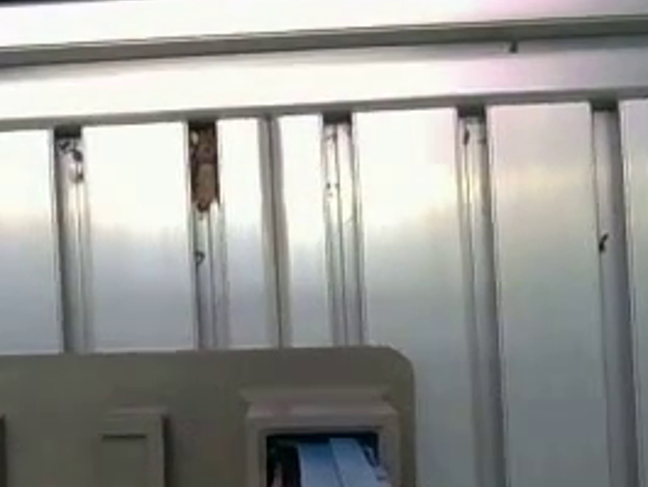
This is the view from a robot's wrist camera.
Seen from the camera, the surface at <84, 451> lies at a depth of 0.273 meters.
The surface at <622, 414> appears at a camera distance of 0.292 meters.
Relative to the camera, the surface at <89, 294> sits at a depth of 0.286 meters.
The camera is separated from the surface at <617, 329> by 0.293 meters.
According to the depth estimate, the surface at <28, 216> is 0.285 meters from the camera.
